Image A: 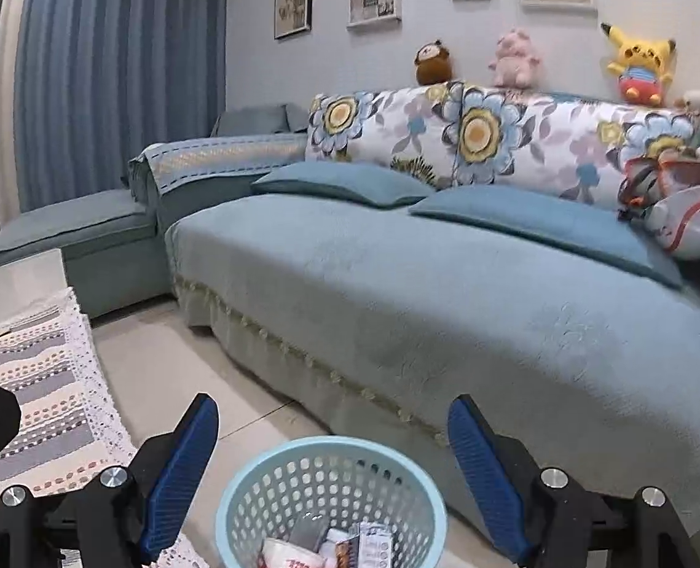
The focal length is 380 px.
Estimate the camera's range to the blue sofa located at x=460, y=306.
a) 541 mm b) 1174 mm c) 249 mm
a) 541 mm
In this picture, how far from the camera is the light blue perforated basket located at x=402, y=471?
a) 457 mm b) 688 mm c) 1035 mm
a) 457 mm
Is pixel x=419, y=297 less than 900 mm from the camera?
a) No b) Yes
b) Yes
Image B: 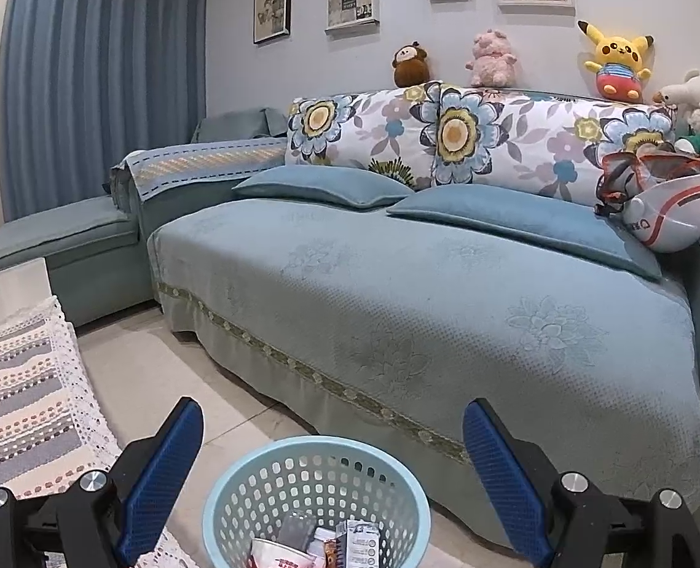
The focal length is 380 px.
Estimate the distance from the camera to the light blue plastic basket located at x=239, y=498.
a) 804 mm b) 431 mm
b) 431 mm
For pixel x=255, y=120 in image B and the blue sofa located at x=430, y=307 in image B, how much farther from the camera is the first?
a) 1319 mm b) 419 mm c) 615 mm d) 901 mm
a) 1319 mm
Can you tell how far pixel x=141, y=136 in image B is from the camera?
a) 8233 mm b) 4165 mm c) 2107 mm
c) 2107 mm
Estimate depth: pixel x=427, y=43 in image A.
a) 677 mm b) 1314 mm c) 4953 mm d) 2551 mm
b) 1314 mm
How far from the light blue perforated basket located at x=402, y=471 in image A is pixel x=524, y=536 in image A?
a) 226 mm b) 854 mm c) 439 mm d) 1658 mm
c) 439 mm
